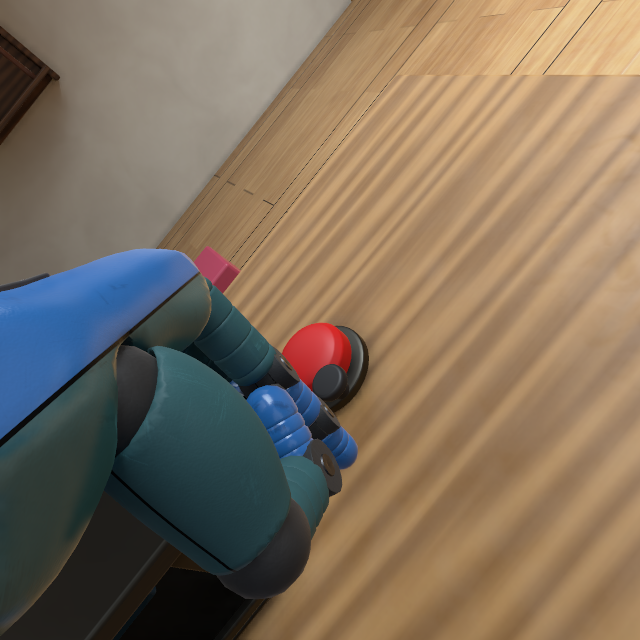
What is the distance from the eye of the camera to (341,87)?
8.423 ft

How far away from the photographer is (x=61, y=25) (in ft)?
7.838

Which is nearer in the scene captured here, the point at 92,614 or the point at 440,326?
the point at 92,614

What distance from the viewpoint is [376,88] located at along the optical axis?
231.9 cm

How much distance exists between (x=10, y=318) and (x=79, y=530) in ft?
0.107

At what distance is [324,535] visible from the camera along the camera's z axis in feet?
1.434

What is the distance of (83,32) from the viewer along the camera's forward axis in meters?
2.446

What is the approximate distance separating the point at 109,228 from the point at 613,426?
3.079m

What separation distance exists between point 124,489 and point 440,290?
45.0cm

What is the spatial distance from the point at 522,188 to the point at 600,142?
0.266 ft

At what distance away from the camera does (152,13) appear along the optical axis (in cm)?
256.6

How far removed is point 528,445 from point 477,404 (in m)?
0.056

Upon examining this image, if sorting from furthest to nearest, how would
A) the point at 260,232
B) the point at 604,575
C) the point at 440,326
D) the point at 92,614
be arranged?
the point at 260,232 > the point at 440,326 > the point at 92,614 > the point at 604,575

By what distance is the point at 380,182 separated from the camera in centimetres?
65.4

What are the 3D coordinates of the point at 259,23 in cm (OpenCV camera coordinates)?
(-37.9, -185.9, 286.5)

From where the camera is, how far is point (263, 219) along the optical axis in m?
2.381

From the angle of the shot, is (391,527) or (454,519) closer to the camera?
(454,519)

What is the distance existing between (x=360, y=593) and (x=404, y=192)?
0.467 metres

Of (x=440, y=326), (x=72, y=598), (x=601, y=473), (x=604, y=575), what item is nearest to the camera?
(x=604, y=575)

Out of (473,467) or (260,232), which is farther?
(260,232)

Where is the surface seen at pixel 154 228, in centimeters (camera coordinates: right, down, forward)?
(-110.5, -61.1, 305.1)

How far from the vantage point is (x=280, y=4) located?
288.1 centimetres

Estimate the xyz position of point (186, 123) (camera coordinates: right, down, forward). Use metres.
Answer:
(-0.843, -1.241, 2.887)
